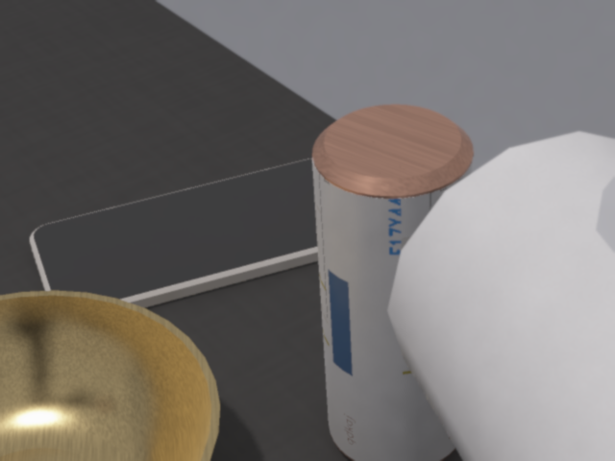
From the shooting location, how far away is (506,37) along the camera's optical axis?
8.406 ft

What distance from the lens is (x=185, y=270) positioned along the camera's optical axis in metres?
0.57

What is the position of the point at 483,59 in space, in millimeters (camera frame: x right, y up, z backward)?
(351, 341, -2497)

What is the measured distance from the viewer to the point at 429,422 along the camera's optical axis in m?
0.46

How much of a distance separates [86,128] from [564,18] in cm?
207.5

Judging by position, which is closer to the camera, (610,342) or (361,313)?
(610,342)

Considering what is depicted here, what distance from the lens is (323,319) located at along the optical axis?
0.45 meters

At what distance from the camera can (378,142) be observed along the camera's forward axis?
410 mm

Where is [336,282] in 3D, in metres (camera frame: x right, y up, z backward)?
(0.010, -0.018, -0.425)

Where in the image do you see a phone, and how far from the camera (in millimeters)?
(184, 239), 584 millimeters

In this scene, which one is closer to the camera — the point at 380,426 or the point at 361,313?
the point at 361,313

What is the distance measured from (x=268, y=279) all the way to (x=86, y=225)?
9.5 cm

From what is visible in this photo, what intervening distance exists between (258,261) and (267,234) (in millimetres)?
20

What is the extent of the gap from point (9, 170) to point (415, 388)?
30.1 cm

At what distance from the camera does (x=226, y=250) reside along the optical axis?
1.890 ft

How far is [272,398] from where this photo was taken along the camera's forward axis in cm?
50.9

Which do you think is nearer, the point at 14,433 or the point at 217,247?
the point at 14,433

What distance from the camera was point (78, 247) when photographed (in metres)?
0.58
